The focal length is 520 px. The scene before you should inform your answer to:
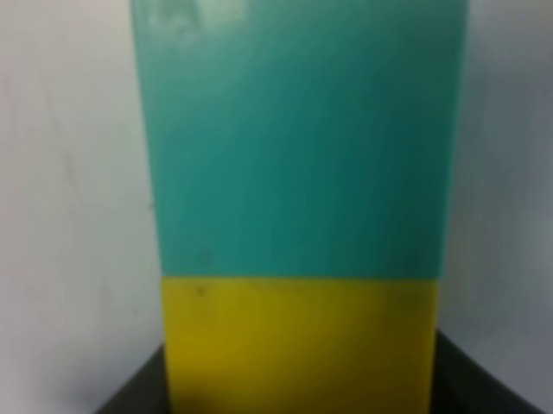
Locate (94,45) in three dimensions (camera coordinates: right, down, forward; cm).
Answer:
(-3.6, -3.2, 10.5)

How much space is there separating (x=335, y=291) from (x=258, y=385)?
0.069 ft

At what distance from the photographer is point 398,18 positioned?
71 mm

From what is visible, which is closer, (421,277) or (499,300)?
(421,277)

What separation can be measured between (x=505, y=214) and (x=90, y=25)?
0.09 meters

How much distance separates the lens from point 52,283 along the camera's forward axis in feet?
0.40

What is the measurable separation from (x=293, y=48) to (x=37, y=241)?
0.08 metres

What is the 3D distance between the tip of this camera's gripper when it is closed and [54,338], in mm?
55

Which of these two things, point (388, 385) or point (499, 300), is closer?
point (388, 385)

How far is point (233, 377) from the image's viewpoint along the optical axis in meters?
0.09

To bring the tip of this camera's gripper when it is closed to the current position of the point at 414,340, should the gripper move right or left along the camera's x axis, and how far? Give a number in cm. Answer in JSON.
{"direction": "right", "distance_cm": 2.0}

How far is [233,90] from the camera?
75mm

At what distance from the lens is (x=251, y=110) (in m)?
0.08

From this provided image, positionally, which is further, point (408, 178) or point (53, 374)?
point (53, 374)

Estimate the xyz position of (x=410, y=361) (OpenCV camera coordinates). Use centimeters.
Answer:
(2.2, 2.6, 8.9)

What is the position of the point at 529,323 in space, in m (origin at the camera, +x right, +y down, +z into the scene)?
(0.056, 0.026, 0.120)

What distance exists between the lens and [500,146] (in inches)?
4.28

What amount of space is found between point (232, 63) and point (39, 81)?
55 millimetres

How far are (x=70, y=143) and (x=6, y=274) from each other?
0.04 meters

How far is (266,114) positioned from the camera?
76mm

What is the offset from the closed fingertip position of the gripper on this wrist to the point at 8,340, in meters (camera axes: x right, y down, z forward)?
(-0.067, 0.002, 0.007)

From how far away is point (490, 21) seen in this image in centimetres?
10.1

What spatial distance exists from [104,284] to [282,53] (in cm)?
7.1

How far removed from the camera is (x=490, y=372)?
9.9 centimetres
